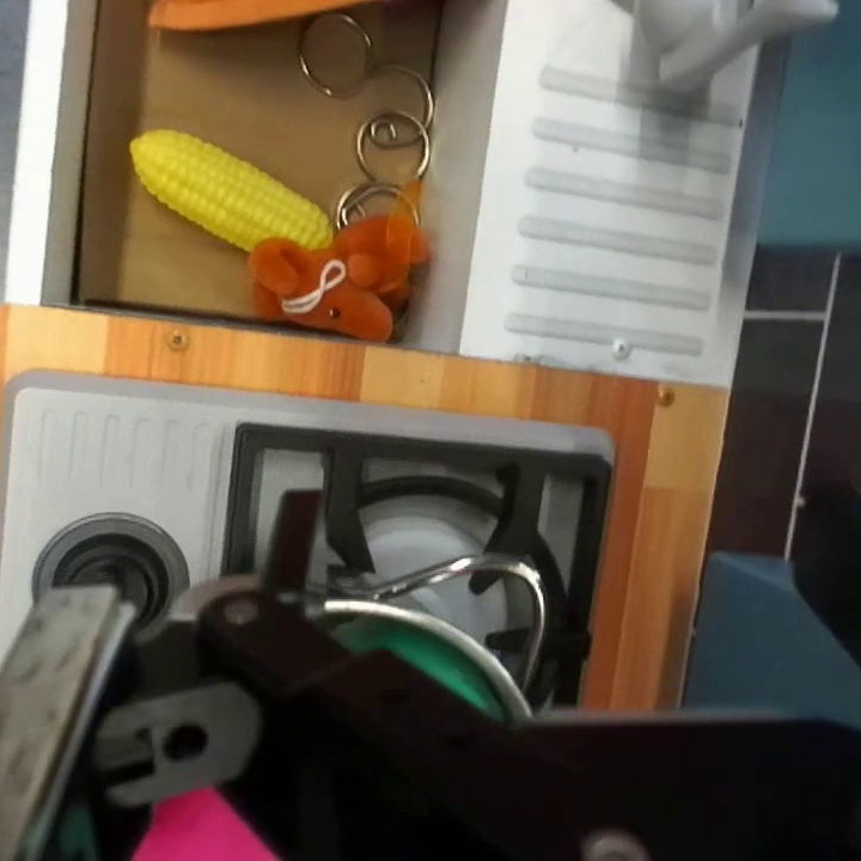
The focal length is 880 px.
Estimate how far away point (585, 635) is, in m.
0.322
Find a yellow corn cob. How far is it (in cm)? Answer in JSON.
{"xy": [197, 177], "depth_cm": 34.4}
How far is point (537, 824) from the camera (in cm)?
7.0
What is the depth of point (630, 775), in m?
0.082
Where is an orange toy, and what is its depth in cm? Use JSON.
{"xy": [336, 288], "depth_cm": 33.9}
